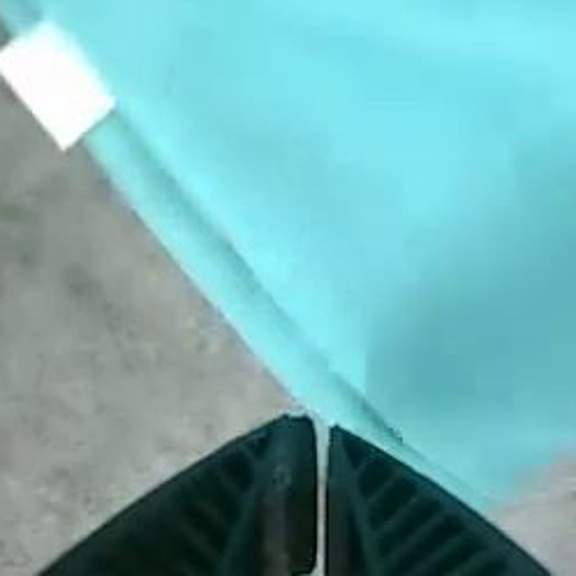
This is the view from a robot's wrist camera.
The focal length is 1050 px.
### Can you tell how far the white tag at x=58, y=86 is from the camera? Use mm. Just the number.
160

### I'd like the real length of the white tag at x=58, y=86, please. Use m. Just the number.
0.017

